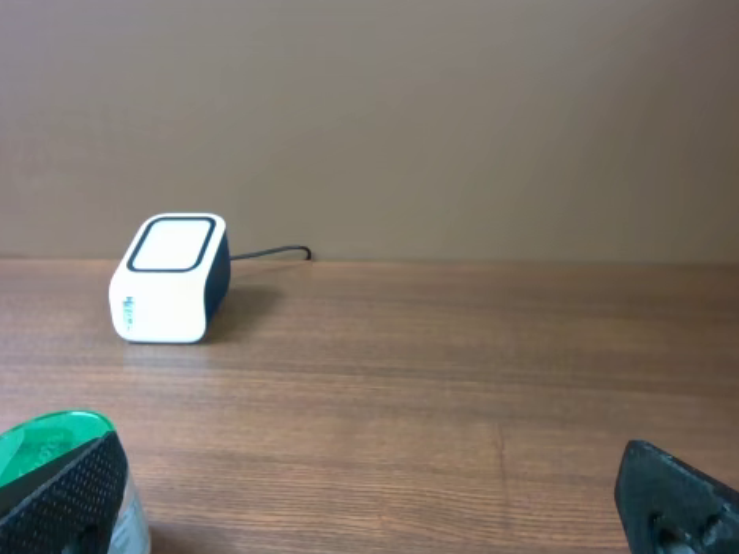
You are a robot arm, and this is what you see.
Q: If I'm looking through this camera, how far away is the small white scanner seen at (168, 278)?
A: Approximately 466 mm
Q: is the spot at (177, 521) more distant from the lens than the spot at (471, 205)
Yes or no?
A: No
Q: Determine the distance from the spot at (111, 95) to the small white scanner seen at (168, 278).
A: Approximately 258 mm
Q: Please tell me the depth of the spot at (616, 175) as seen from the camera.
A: Approximately 575 mm
